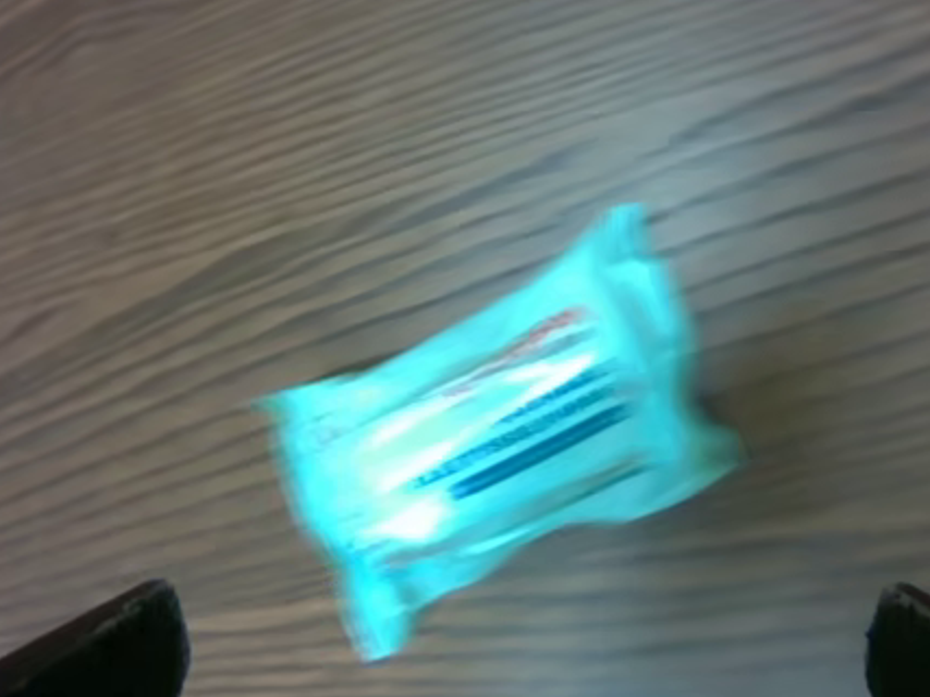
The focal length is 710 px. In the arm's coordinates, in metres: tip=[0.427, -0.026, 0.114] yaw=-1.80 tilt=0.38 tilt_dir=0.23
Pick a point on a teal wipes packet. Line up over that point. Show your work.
Teal wipes packet: at (517, 432)
Going straight down, the gripper lands at: (583, 468)
Error right in the image ≈ -0.016 m
Error up in the image ≈ 0.009 m
Image right, in the arm's axes = (cos(yaw), sin(yaw)) = (cos(-1.80), sin(-1.80)) = (-0.227, -0.974)
Image up, in the arm's axes = (-sin(yaw), cos(yaw)) = (0.974, -0.227)
Move = error right × image right + error up × image up = -0.016 × (-0.227, -0.974) + 0.009 × (0.974, -0.227) = (0.012, 0.014) m
Target = tip + move = (0.427, -0.026) + (0.012, 0.014) = (0.439, -0.012) m
Distance to move = √(0.012² + 0.014²) = 0.018 m
Lined up already (within 0.02 m)? 0.018 < 0.02, so yes
